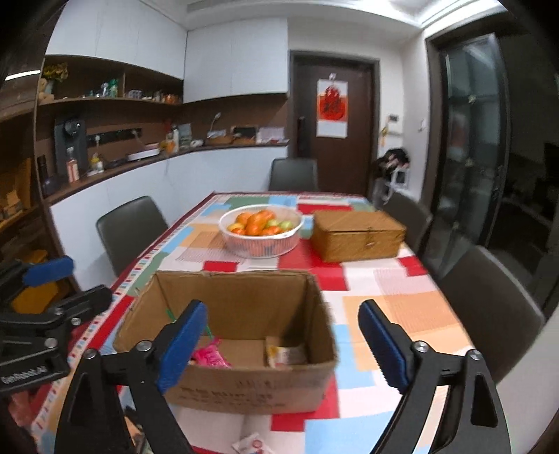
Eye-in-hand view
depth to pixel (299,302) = 0.3m
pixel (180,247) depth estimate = 0.6m
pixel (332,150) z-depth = 2.3m
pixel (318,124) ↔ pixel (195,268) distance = 2.2m
